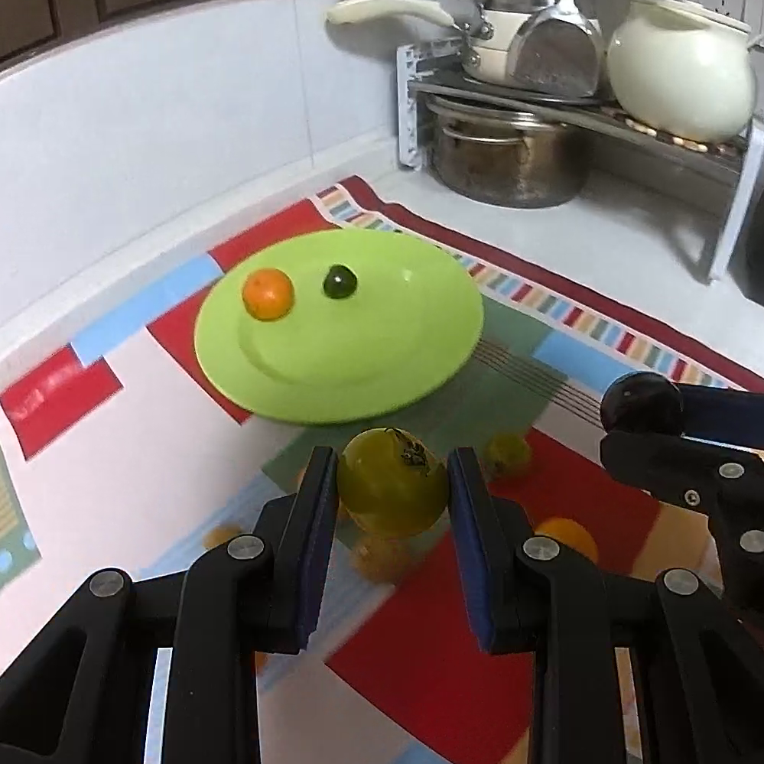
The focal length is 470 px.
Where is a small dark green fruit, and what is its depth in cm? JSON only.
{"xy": [339, 281], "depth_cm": 37.1}
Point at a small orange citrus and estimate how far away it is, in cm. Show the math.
Location: (268, 293)
Opposite edges: (241, 294), (294, 294)
Apparent size = 294 - 241 = 53 px
Physical size ≈ 4.2 cm
Distance = focal length × physical size / apparent size = 470 × 4.2 / 53 = 37.2 cm
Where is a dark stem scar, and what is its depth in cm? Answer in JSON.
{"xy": [412, 452], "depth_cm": 11.0}
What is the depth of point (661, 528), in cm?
22.8
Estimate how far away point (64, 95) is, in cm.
26.1
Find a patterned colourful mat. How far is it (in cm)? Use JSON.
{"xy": [92, 495], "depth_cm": 25.5}
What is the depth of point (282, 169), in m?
0.469
